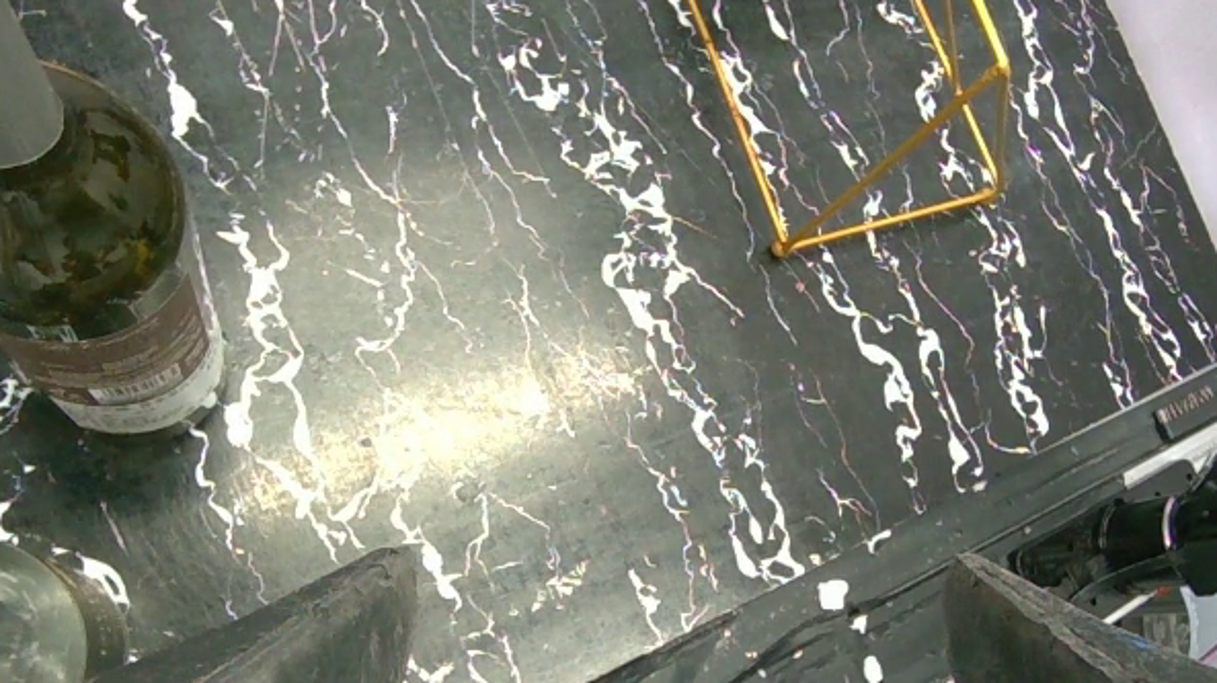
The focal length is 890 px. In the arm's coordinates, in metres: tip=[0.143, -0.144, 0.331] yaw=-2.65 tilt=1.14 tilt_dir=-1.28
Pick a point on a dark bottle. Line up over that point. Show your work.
Dark bottle: at (19, 179)
Spot straight below the gripper: (416, 632)
Error right in the picture ≈ -0.130 m
Error up in the picture ≈ 0.099 m
Picture right, in the arm's axes = (cos(yaw), sin(yaw)) = (cos(-2.65), sin(-2.65)) = (-0.882, -0.472)
Picture up, in the arm's axes = (-sin(yaw), cos(yaw)) = (0.472, -0.882)
Move = error right × picture right + error up × picture up = -0.130 × (-0.882, -0.472) + 0.099 × (0.472, -0.882) = (0.161, -0.026) m
Target = tip + move = (0.143, -0.144) + (0.161, -0.026) = (0.304, -0.170) m
Distance to move = √(0.161² + (-0.026)²) = 0.163 m
Lined up to begin with (within 0.02 m)? 0.163 ≥ 0.02, so no
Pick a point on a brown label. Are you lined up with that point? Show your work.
Brown label: at (109, 370)
Spot straight below the gripper: (416, 632)
Error right in the picture ≈ -0.121 m
Error up in the picture ≈ 0.079 m
Picture right, in the arm's axes = (cos(yaw), sin(yaw)) = (cos(-2.65), sin(-2.65)) = (-0.882, -0.472)
Picture up, in the arm's axes = (-sin(yaw), cos(yaw)) = (0.472, -0.882)
Move = error right × picture right + error up × picture up = -0.121 × (-0.882, -0.472) + 0.079 × (0.472, -0.882) = (0.144, -0.013) m
Target = tip + move = (0.143, -0.144) + (0.144, -0.013) = (0.287, -0.157) m
Distance to move = √(0.144² + (-0.013)²) = 0.145 m
Lined up (within 0.02 m)? 0.145 ≥ 0.02, so no
